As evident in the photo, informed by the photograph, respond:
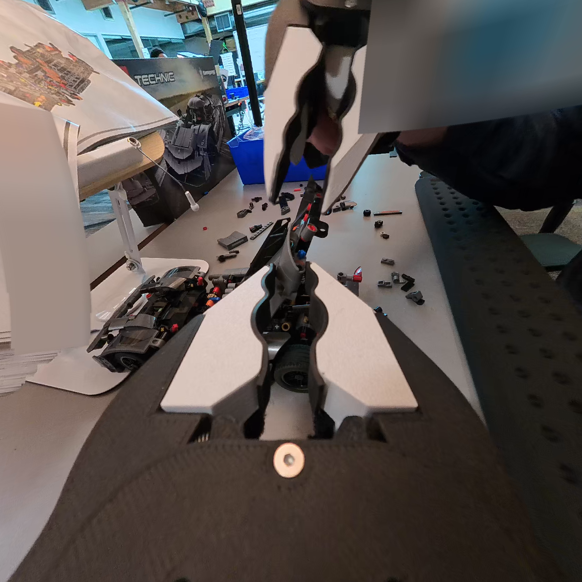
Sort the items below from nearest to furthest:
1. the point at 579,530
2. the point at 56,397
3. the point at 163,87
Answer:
the point at 579,530
the point at 56,397
the point at 163,87

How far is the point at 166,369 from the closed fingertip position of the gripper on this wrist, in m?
0.10

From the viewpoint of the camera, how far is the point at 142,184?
1.575 ft

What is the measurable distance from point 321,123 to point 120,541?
0.24 meters

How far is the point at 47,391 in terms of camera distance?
0.26 m

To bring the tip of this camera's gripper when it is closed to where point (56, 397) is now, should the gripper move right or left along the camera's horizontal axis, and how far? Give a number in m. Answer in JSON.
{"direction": "left", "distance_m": 0.239}

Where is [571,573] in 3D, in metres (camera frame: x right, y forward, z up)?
(0.137, 0.119, -0.138)

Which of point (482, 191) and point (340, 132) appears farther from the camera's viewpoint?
point (482, 191)

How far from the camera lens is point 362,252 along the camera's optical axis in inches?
14.27

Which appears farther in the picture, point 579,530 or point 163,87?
point 163,87

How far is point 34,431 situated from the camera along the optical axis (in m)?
0.23

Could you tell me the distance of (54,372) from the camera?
0.27 meters

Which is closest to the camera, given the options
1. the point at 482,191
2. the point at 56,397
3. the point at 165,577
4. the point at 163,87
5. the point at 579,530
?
the point at 165,577

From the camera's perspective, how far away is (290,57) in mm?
144

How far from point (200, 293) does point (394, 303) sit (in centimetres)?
22.1

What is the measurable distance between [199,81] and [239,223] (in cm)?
39.8

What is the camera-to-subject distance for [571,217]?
1.47m

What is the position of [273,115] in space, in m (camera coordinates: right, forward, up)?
(-0.010, 0.144, 0.103)

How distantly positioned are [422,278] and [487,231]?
12.0cm

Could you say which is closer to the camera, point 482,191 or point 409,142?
point 409,142

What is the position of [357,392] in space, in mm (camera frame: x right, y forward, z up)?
(18, 66, -28)

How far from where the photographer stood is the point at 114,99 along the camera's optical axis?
0.30m

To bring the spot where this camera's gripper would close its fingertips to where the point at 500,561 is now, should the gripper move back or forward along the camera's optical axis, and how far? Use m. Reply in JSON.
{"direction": "back", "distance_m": 0.114}

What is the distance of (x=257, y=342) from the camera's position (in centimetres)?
8.2

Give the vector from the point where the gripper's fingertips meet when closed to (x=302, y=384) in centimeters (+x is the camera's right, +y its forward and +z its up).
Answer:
(1.0, 6.2, -9.7)

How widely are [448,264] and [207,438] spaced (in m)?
0.33

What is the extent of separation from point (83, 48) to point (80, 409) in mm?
435
